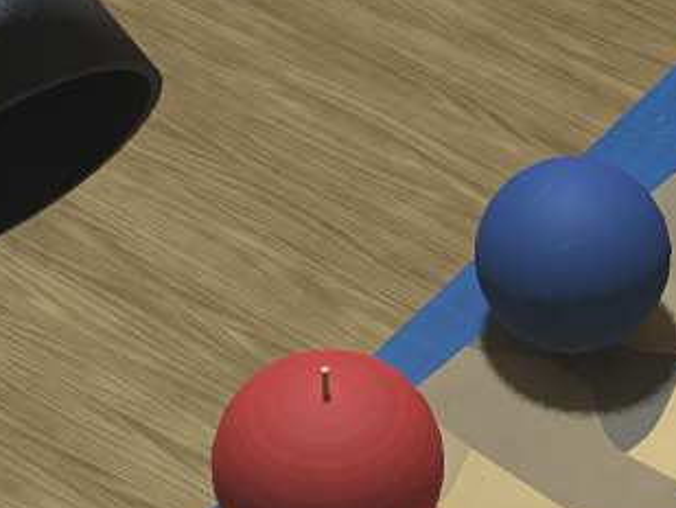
From where the picture was taken, the ball at pixel (572, 255) is about 29.5 inches away.
As for the spot at pixel (127, 257) and the spot at pixel (563, 347), the farther away is the spot at pixel (127, 257).
Between the spot at pixel (532, 390) and the spot at pixel (285, 322), the one that lies farther from the camera is the spot at pixel (285, 322).
The depth of the spot at pixel (576, 123) is 75.4 inches.
Relative to the camera, the spot at pixel (445, 353) sits at a depth of 31.5 inches.
